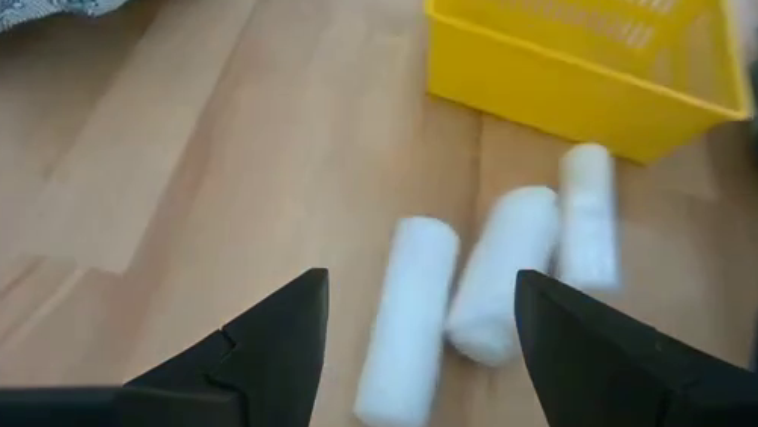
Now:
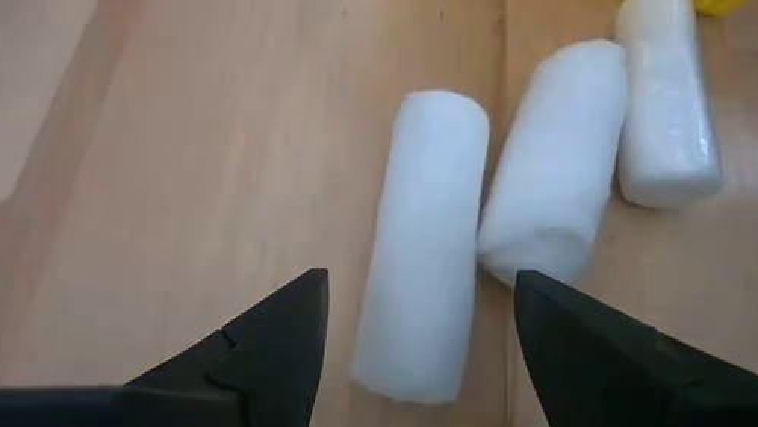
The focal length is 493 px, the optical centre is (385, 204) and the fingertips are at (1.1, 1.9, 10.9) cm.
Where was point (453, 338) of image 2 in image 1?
[424, 389]
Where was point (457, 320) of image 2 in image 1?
[428, 376]
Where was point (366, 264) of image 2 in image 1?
[368, 335]
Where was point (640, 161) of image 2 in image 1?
[565, 274]
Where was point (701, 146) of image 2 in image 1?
[608, 265]
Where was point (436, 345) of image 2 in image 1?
[413, 393]
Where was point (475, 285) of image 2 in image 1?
[442, 353]
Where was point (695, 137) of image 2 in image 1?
[605, 258]
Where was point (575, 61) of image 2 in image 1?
[520, 201]
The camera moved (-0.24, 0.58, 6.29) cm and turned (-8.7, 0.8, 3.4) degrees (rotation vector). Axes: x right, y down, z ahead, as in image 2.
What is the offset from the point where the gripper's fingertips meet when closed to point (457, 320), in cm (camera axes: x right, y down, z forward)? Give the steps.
Same point in image 1: (428, 376)
Lens distortion: small
Without the rotation = (428, 376) rotated by (8.7, -0.8, -3.4) degrees = (427, 293)
Parallax in x = 427 - 457 = -30 px
Pixels from centre = 427 - 385 = 42 px
Depth = (focal length · move right - pixels from centre · move ahead) / parallax = (493 · (-0.24) - 42 · 6.29) / (-30) = (-118.32 - 264.18) / (-30) = -382.5 / (-30) = 12.8 cm
Right of the camera = (x - centre x) · depth / focal length = (457 - 385) · 12.8 / 493 = 1.9 cm
Down from the camera = (y - centre y) · depth / focal length = (320 - 204) · 12.8 / 493 = 3.0 cm
Offset = (right, down, depth) - fingertips = (1.9, 3.0, 12.8) - (1.1, 1.9, 10.9) = (0.8, 1.1, 1.9) cm
If I closed now, would that point be between the fingertips? maybe
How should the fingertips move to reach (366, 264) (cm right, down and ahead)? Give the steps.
Same point in image 1: (368, 335)
Lens distortion: small
Without the rotation = (368, 335) rotated by (8.7, -0.8, -3.4) degrees = (367, 258)
Parallax in y = 258 - 264 = -6 px, too small to triangulate
Depth by eye ≈ 13.8 cm
Right of the camera = (x - centre x) · depth / focal length = (366 - 385) · 13.8 / 493 = -0.5 cm
Down from the camera = (y - centre y) · depth / focal length = (264 - 204) · 13.8 / 493 = 1.7 cm
Offset = (right, down, depth) - fingertips = (-0.5, 1.7, 13.8) - (1.1, 1.9, 10.9) = (-1.6, -0.2, 2.9) cm
If I closed now, would that point be between the fingertips? no
